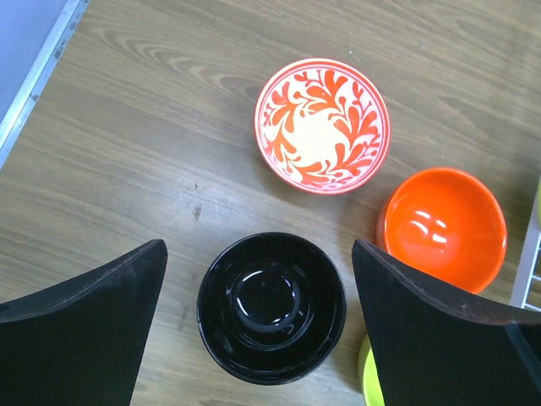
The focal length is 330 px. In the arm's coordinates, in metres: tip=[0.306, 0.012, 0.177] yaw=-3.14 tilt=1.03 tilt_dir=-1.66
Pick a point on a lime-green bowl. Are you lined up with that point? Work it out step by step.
Lime-green bowl: pixel (368, 378)
Where the gripper would land if lowered vertically: (243, 251)
Offset right in the image ≈ 0.106 m
Offset up in the image ≈ -0.104 m
Image right, in the arm's axes = (cos(yaw), sin(yaw)) = (cos(-3.14), sin(-3.14)) = (-1.000, -0.002)
Image up, in the arm's axes = (-sin(yaw), cos(yaw)) = (0.002, -1.000)
Move = offset right * image right + offset up * image up = 0.106 * (-1.000, -0.002) + (-0.104) * (0.002, -1.000) = (-0.106, 0.104) m
New position = tip + move = (0.306, 0.012) + (-0.106, 0.104) = (0.200, 0.116) m
Distance to move = sqrt((-0.106)^2 + 0.104^2) = 0.148 m
Lined up (within 0.02 m)? 0.148 >= 0.02, so no
